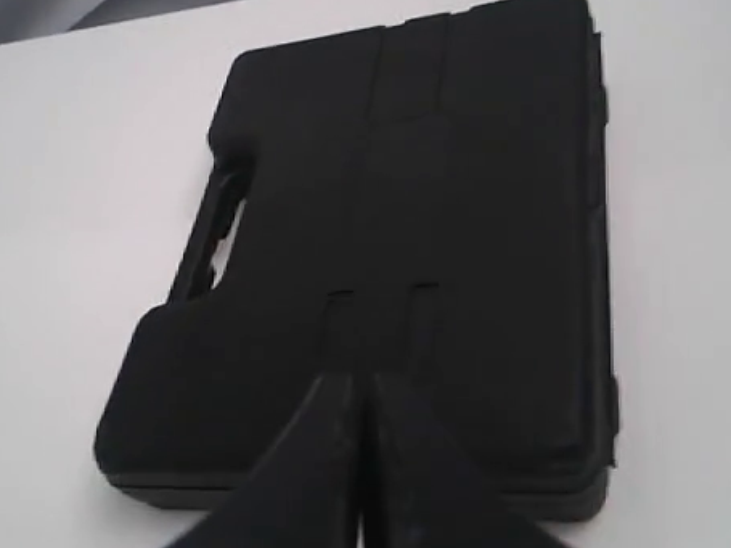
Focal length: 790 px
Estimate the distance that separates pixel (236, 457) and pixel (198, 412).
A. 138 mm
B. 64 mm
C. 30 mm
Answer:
C
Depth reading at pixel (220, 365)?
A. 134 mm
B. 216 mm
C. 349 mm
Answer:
C
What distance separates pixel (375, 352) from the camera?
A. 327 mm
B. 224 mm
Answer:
A
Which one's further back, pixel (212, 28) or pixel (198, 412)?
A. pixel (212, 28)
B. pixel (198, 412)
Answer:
A
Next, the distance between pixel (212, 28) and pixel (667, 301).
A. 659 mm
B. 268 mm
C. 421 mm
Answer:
C
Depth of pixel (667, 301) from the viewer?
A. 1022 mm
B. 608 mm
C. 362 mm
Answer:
C
